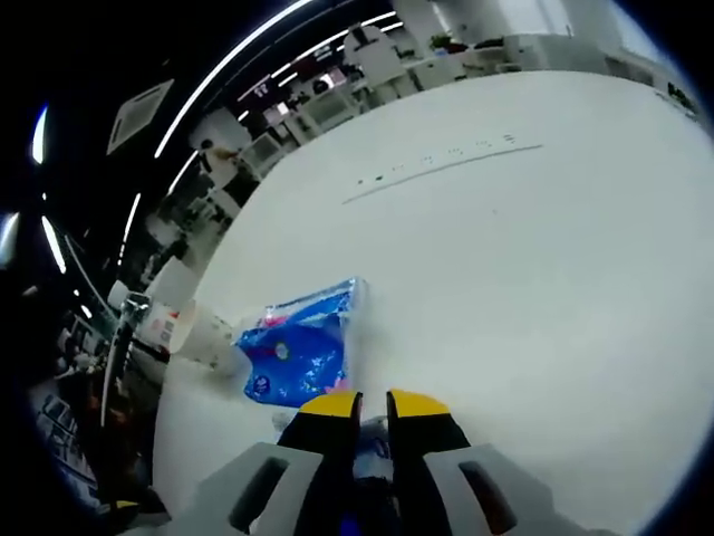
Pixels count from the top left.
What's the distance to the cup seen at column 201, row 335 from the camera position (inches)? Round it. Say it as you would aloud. Seven inches.
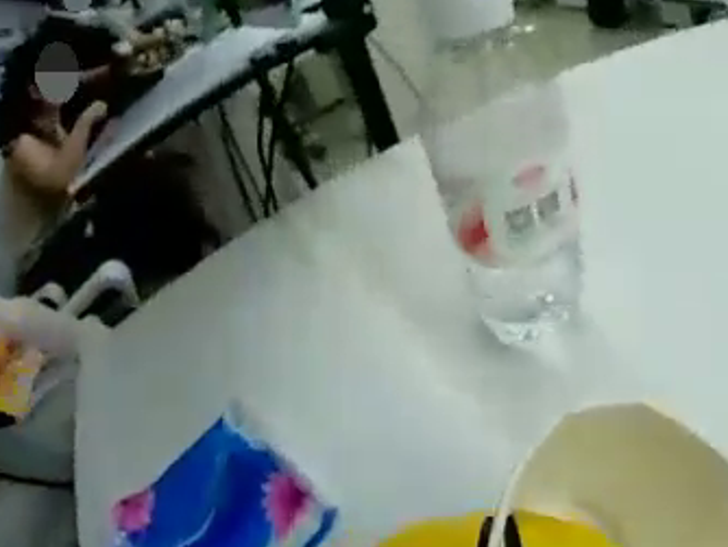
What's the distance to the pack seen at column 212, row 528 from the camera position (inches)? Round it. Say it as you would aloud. Eight inches.
